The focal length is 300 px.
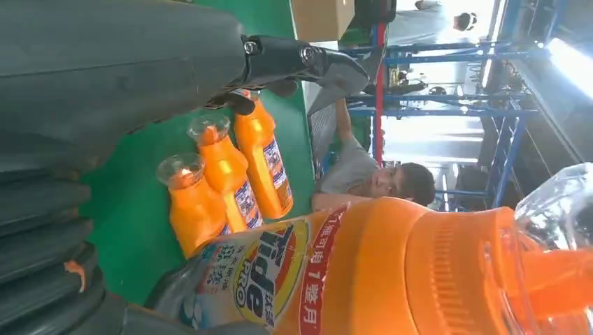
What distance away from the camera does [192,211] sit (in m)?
0.416

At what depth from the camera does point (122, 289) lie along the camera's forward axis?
0.361m
